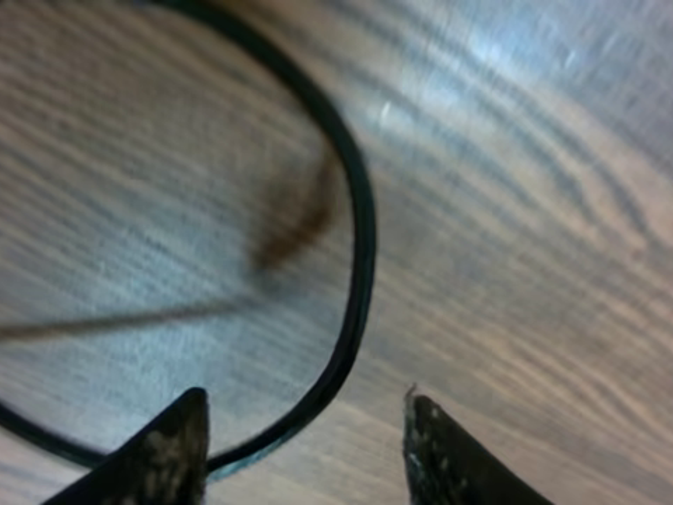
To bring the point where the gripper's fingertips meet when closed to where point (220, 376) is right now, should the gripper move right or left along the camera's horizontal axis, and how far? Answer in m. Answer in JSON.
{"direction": "left", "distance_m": 0.027}

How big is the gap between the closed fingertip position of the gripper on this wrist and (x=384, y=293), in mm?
37

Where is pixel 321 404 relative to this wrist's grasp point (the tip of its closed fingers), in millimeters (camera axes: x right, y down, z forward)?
(1, 10, 37)

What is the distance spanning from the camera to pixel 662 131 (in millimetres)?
104

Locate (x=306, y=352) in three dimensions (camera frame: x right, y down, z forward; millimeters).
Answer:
(-8, 27, 125)

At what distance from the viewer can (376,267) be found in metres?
0.114

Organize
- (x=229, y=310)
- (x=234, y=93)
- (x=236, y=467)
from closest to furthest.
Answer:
(x=234, y=93)
(x=229, y=310)
(x=236, y=467)

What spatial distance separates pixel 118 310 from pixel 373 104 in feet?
0.268

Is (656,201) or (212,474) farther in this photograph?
(212,474)

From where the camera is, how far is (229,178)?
0.336 feet

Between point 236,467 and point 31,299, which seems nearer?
point 31,299

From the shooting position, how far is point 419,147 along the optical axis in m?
0.102

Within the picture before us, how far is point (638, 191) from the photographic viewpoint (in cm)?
11.0

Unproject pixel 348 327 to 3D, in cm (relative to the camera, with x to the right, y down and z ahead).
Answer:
(0.3, 2.0, 12.1)

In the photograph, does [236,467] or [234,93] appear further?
[236,467]

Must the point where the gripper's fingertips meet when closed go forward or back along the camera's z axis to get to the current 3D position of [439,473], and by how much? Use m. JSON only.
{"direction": "back", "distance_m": 0.022}

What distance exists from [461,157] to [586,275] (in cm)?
4.8

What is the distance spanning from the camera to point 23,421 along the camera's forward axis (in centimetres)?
13.0

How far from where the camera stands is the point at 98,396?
127 mm

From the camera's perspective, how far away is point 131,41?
8.9cm

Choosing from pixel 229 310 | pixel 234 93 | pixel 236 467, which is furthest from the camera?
pixel 236 467

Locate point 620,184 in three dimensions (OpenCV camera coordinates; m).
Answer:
(0.066, -0.016, 0.109)

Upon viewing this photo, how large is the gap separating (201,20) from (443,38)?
0.159ft

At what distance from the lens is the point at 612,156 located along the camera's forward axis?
10.6 centimetres

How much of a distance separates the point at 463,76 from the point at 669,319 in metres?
0.090

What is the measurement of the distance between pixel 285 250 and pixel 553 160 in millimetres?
65

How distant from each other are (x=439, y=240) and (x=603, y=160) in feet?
0.133
